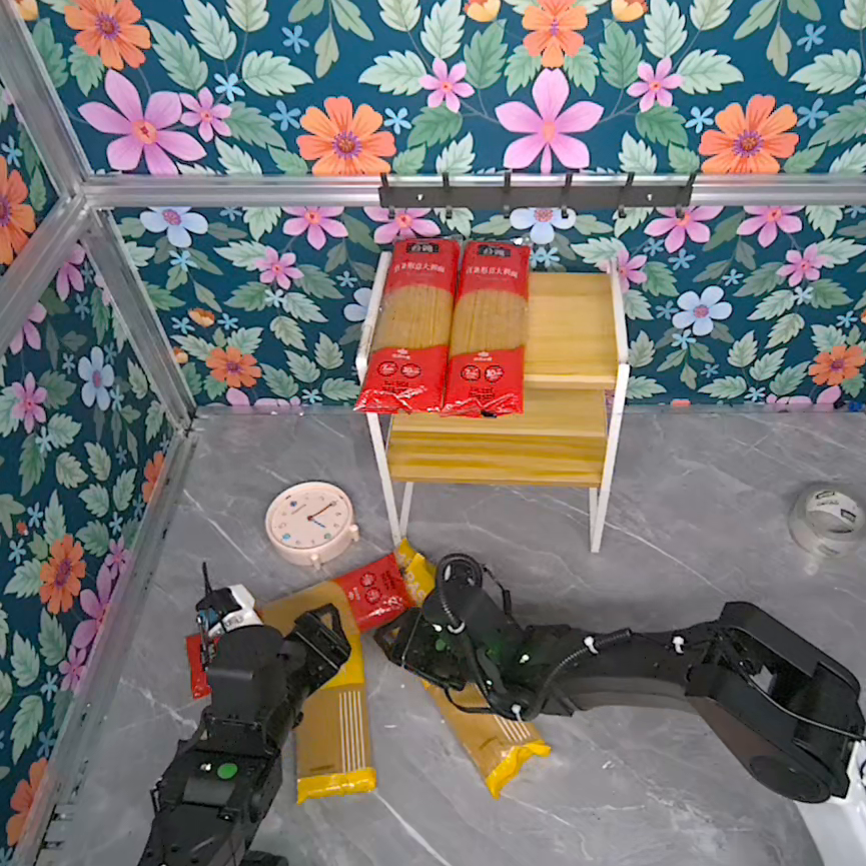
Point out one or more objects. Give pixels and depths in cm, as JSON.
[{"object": "black hook rail", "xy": [448, 197], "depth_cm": 93.7}, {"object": "pink round clock", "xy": [312, 523], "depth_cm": 106.1}]
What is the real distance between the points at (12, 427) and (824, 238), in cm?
107.7
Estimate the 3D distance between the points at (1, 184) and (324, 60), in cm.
39.4
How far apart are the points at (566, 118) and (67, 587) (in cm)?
88.0
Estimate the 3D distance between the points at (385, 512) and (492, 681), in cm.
34.0
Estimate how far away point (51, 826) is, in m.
0.85
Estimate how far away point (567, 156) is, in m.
0.93
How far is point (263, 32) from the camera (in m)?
0.81
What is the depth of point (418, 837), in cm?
82.3
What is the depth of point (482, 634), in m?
0.72
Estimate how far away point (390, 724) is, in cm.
91.0
